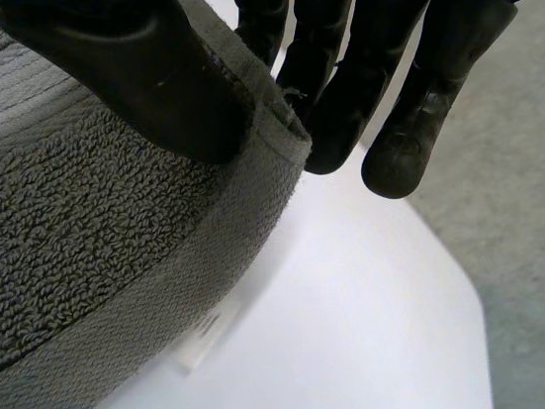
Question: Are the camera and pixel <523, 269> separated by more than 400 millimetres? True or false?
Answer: True

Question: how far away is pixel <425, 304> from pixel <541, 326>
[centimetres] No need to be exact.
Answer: ~26 centimetres

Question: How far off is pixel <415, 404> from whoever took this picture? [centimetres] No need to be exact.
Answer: That's 29 centimetres.

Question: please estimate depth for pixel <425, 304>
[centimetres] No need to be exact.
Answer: Roughly 40 centimetres from the viewpoint.

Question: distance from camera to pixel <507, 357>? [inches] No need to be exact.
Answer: Approximately 22 inches.

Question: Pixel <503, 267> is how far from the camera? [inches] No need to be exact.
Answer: It's roughly 21 inches from the lens.

